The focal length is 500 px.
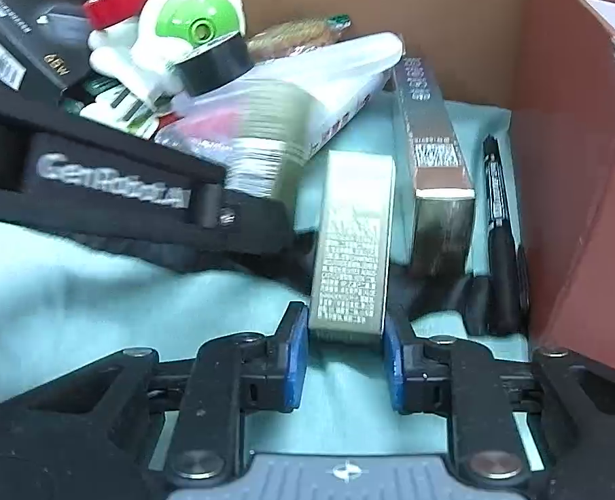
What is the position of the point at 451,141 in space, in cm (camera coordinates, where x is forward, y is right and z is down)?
(19.4, 5.7, -4.3)

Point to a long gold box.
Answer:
(432, 154)

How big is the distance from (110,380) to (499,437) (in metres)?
0.065

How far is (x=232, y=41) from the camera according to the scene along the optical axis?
225 mm

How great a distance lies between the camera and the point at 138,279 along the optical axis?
0.191 meters

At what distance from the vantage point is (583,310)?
132 millimetres

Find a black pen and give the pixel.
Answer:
[499, 220]

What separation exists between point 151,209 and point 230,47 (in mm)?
167

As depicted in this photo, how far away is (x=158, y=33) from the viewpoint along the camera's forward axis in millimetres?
245

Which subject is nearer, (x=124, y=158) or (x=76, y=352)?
(x=124, y=158)

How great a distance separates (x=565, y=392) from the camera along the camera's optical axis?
7.4cm

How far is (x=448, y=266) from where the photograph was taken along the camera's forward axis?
7.31 inches

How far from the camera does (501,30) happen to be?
265mm

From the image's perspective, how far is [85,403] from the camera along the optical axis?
8.0cm

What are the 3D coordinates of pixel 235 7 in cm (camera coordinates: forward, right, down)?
(25.9, -4.2, -13.3)

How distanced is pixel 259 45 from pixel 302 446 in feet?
0.662

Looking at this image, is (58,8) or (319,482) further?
(58,8)

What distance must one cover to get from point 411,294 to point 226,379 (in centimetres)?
11.0

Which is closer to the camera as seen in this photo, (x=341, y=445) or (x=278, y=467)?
(x=278, y=467)
